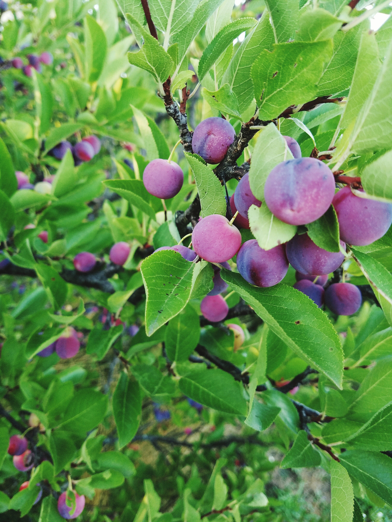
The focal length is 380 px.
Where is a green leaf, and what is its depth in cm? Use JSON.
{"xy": [288, 326], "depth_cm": 16.8}
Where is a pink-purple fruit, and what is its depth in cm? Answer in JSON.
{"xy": [212, 139], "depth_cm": 18.3}
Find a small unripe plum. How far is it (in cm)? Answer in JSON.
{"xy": [299, 190], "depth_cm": 13.4}
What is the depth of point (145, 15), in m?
0.17
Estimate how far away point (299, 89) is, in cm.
14.9
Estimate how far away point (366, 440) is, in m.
0.25
